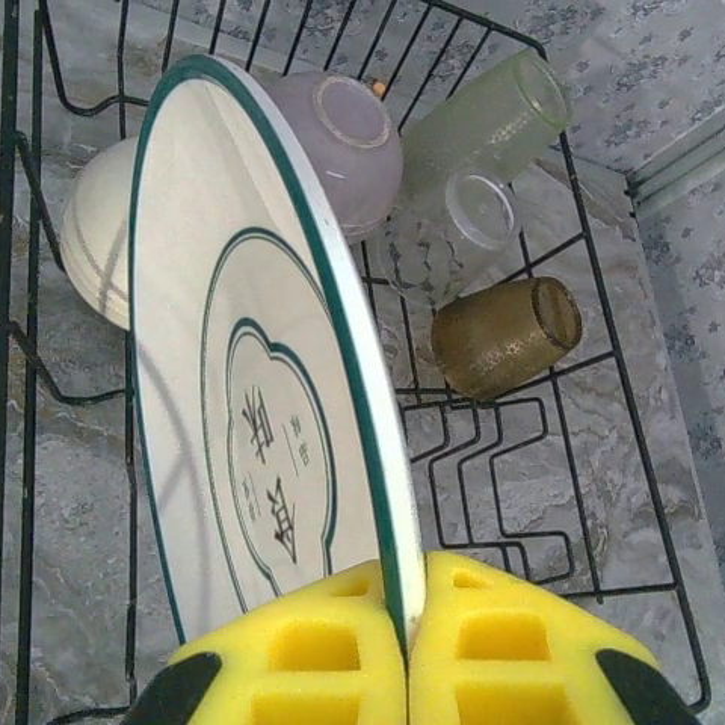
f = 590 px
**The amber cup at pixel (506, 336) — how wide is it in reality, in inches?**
2.6 inches

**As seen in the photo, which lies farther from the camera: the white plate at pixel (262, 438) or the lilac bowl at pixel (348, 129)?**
the lilac bowl

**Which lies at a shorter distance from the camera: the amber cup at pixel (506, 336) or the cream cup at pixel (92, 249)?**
the cream cup

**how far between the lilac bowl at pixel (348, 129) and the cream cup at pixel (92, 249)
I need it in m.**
0.159 meters

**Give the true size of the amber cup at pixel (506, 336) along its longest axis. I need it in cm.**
9.7 centimeters

